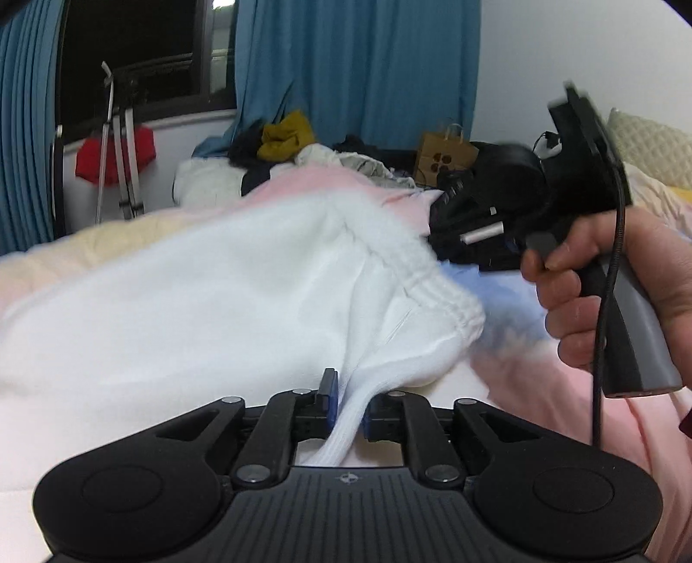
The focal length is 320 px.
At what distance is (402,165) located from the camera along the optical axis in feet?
5.625

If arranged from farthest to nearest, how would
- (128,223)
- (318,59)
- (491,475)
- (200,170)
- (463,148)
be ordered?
(463,148) > (318,59) > (200,170) > (128,223) > (491,475)

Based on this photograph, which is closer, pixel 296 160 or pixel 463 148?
pixel 296 160

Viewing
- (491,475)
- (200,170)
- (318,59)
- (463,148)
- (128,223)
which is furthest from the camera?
(463,148)

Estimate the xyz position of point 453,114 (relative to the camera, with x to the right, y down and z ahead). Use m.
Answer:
(0.665, -1.203, 1.772)

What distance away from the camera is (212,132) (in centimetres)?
134.6

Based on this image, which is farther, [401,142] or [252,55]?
[401,142]

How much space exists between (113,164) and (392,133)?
4.852 ft

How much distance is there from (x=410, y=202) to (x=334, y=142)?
1.235 m

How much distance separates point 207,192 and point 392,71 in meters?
1.253

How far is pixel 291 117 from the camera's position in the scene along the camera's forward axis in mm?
1230

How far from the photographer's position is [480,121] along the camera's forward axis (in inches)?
69.59

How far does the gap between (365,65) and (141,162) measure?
1.247 metres

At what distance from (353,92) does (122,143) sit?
3.900ft

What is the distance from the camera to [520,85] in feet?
4.581

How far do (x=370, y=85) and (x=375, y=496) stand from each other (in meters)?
1.848

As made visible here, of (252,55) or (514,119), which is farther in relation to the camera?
(514,119)

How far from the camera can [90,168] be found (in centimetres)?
96.8

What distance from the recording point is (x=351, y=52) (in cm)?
133.7

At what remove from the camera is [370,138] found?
163.9 centimetres

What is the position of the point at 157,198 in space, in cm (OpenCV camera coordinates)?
(-97.0, -52.0, 136.3)

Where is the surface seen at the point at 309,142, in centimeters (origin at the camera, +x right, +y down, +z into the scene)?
(-15.5, -60.4, 112.4)

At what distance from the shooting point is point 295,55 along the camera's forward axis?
124.4 cm
